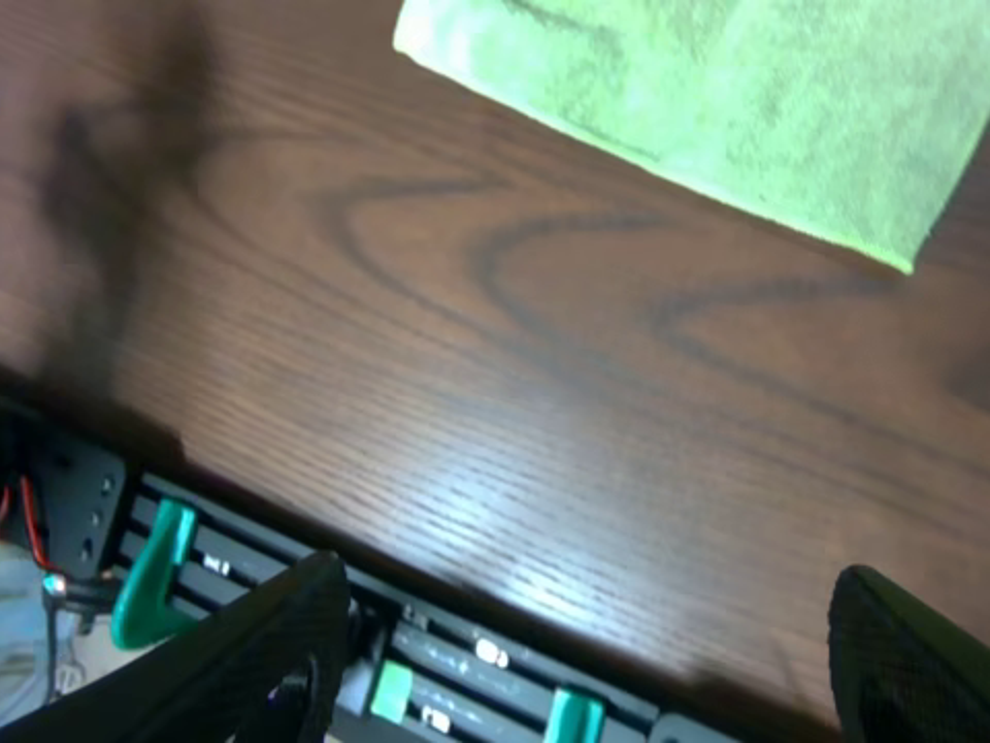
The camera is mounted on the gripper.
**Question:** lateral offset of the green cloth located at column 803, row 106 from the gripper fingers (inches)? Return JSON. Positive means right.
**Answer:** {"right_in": 3.8}

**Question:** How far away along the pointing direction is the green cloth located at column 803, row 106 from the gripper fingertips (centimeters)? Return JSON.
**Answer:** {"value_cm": 25.9}

